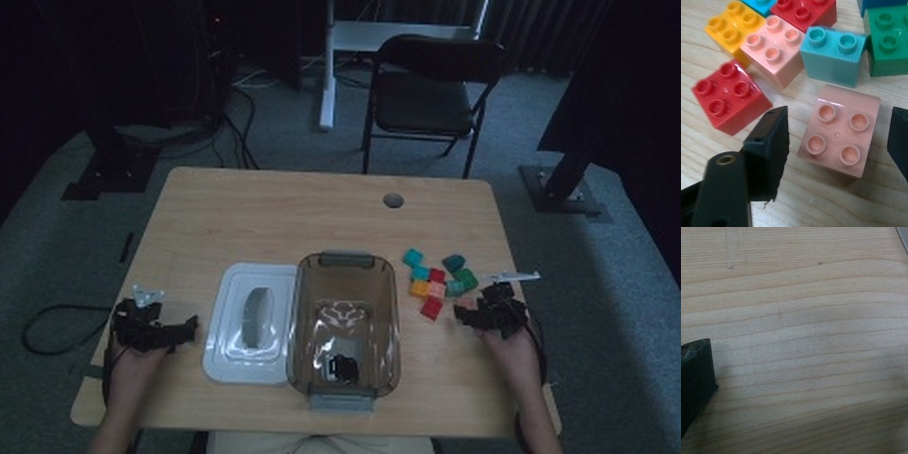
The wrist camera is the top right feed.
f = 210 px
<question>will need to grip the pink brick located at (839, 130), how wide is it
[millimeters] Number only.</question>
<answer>28</answer>
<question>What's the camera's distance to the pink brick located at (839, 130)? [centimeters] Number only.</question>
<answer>9.1</answer>
